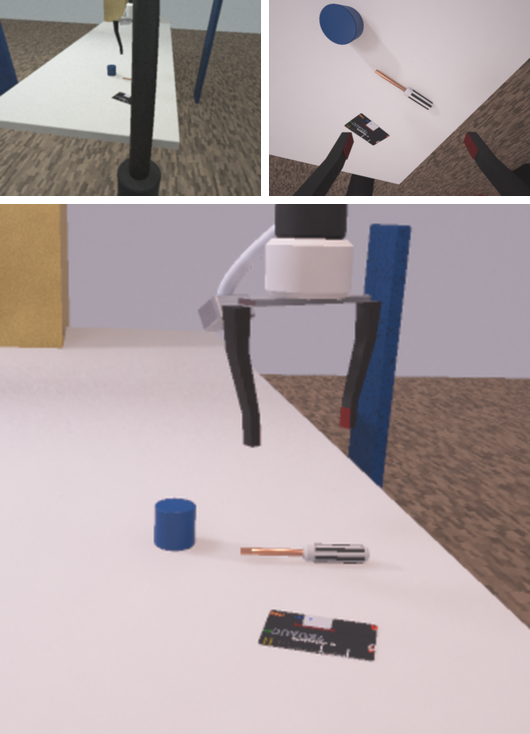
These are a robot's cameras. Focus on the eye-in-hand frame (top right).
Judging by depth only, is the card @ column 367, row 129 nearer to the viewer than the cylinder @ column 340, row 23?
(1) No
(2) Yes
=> (1)
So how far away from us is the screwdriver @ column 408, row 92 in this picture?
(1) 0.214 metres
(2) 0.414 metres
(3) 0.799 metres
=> (1)
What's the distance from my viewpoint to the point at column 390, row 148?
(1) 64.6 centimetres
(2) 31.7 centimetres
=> (2)
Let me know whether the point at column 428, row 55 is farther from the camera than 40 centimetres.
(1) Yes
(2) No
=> (2)
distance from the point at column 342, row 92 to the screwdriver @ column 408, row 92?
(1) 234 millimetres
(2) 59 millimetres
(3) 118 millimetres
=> (3)
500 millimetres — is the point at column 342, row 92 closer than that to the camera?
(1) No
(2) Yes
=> (2)
